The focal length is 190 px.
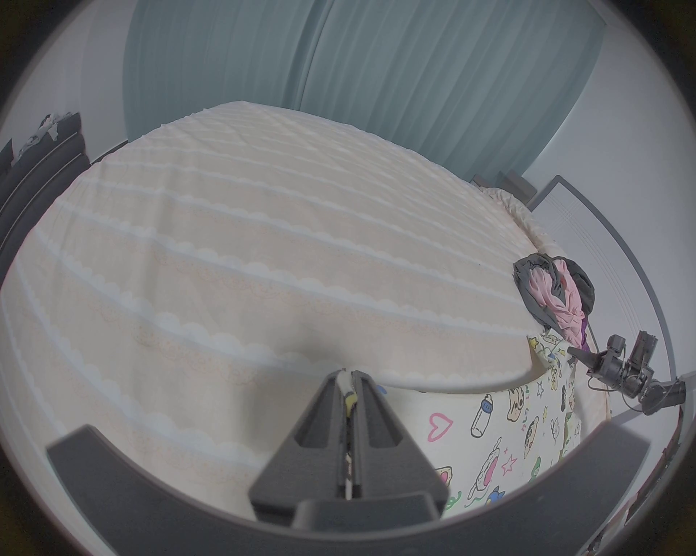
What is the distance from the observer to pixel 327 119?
2.327ft

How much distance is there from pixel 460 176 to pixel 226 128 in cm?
145.8

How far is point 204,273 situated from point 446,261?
13.34 inches

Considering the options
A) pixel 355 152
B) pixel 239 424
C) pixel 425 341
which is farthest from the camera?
pixel 355 152

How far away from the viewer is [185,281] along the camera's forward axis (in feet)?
0.469

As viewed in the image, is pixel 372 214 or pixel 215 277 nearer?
pixel 215 277

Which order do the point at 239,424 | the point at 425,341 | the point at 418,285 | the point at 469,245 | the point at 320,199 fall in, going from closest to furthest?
the point at 239,424, the point at 425,341, the point at 418,285, the point at 320,199, the point at 469,245

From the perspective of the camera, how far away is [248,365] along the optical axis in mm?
127

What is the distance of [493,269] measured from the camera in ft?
1.170

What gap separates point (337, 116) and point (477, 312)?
4.026 ft

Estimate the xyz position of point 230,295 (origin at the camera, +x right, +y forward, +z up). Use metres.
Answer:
(-0.104, 0.153, -0.015)

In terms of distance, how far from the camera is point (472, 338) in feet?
0.716

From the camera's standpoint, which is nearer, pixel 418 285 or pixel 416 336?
pixel 416 336

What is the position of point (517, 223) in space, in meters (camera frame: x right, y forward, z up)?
(0.912, 0.770, 0.295)

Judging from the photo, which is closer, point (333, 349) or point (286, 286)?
point (333, 349)

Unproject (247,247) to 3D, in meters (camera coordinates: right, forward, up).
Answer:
(-0.107, 0.188, 0.033)

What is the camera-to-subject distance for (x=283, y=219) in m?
0.230

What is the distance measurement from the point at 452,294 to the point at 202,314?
30.2cm

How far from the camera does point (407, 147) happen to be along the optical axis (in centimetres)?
103.2

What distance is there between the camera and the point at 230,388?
0.112 m

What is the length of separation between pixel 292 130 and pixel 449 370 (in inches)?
26.83

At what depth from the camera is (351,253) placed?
23.4cm

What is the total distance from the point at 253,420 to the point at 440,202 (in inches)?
22.98
